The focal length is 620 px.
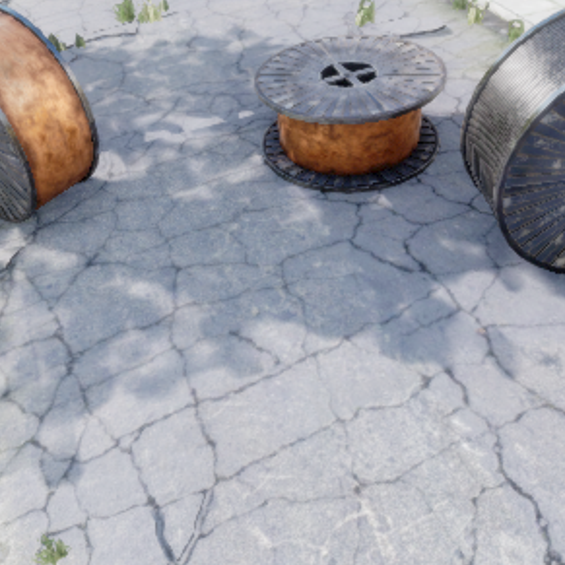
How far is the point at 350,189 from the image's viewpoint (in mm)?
6596

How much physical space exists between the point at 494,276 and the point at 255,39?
20.4ft

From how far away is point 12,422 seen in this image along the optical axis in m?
4.80

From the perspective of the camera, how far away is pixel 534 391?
15.5 feet

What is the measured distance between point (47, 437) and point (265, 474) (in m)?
1.68

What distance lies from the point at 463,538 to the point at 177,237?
375 centimetres

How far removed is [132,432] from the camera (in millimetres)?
4675

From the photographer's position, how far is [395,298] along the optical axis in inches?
216

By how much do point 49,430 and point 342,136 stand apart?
3.95 meters

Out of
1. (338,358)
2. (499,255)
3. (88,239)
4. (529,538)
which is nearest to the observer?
(529,538)

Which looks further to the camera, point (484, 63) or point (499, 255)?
point (484, 63)

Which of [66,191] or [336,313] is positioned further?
[66,191]

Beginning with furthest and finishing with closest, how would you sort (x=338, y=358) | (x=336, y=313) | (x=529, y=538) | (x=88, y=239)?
(x=88, y=239)
(x=336, y=313)
(x=338, y=358)
(x=529, y=538)

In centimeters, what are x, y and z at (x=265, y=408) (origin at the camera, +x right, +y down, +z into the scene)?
(-15, 93, 476)

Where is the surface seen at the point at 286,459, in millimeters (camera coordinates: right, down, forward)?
(12, 1210, 4448)

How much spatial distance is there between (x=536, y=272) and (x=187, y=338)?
10.2ft

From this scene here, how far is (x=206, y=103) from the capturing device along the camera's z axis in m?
8.36

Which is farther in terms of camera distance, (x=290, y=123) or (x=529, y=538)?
(x=290, y=123)

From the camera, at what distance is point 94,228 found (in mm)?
6512

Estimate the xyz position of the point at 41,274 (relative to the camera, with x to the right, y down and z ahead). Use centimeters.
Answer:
(-239, -9, 602)

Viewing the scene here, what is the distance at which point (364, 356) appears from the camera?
505 cm

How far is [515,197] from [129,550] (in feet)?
12.2

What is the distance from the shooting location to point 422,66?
22.1 ft
